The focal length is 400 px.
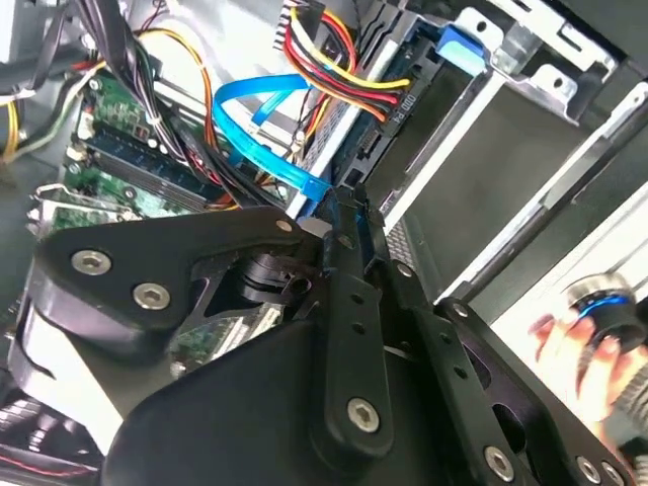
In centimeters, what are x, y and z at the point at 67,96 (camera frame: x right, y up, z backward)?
(-18.0, 10.2, -28.0)

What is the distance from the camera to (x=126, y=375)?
2.56 inches

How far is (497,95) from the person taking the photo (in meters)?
0.258

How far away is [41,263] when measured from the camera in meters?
0.064

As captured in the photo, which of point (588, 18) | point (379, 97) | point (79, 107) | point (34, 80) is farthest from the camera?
point (79, 107)

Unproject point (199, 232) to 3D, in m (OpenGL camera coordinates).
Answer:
(-0.028, 0.002, -0.091)

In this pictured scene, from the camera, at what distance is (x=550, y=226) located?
0.515 feet

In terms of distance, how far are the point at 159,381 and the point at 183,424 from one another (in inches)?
0.53

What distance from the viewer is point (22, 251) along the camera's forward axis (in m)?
0.324

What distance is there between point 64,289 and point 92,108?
0.276m

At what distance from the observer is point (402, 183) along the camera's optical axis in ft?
0.562

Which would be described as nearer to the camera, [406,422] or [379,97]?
[406,422]

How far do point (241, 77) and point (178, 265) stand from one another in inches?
9.78

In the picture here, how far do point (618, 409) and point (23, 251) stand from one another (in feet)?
2.951

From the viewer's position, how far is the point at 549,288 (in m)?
0.399

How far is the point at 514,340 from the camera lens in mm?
437

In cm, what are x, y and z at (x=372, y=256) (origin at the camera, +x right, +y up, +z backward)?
(1.6, -0.5, -12.9)

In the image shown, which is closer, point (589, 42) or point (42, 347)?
point (42, 347)

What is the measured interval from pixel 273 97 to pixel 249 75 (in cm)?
6.2

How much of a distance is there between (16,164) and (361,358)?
344 millimetres

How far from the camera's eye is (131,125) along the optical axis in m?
0.294

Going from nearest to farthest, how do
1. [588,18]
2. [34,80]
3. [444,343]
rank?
1. [444,343]
2. [588,18]
3. [34,80]

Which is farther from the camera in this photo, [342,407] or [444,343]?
[444,343]
